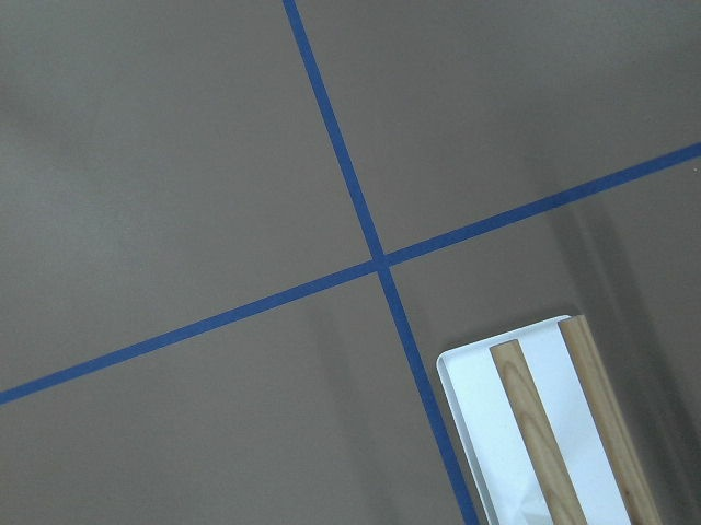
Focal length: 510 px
### Using depth, how far is point x=661, y=391 from point x=174, y=253? [mm] No need to be exact. Number only.
390

### Can you estimate how far point x=620, y=398 is from point x=177, y=424? [mm] No need to be exact. Number only.
339

### Point x=531, y=494 — depth? [mm] No need to be exact. Number only.
363

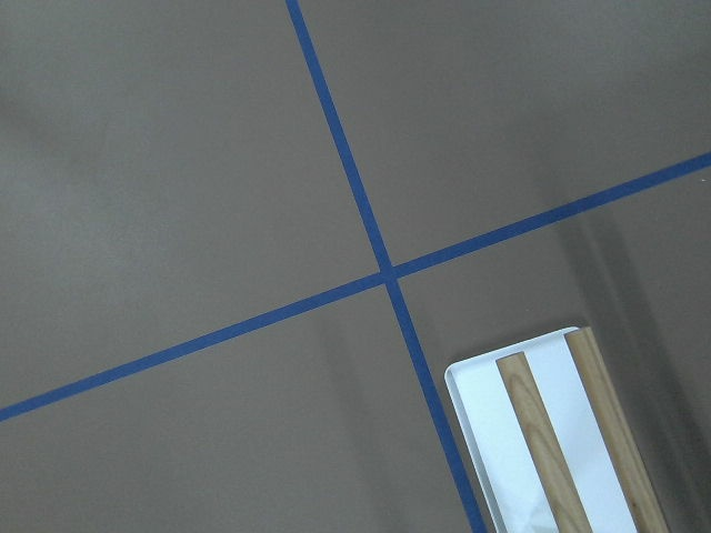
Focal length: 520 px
### Using depth, how far is point x=450, y=70 from point x=29, y=516? [mm] No need to be exact. Number only.
514

### Can you estimate how far point x=141, y=392 is from point x=574, y=62? [mm] No need to be exact. Number only.
444

### Point x=450, y=70 — depth? [mm] No need to be exact. Number only.
428

